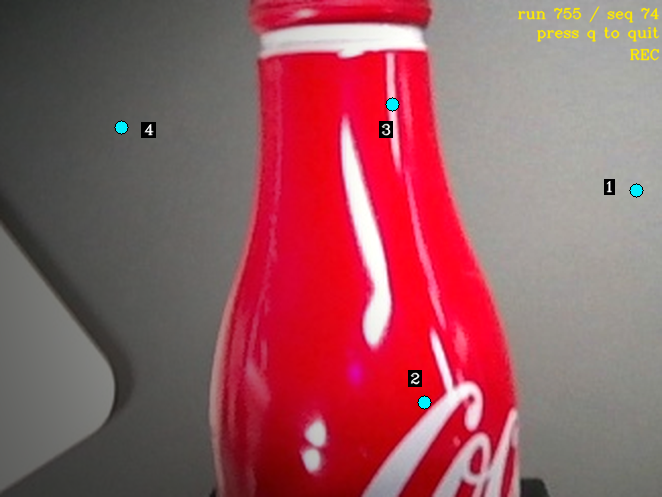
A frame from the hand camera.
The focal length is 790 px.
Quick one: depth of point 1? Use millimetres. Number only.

486

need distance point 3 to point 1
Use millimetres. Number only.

418

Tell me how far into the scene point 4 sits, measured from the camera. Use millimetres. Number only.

494

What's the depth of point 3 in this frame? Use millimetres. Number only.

112

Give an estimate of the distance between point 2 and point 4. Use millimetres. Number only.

421

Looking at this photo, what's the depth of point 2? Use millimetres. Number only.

108

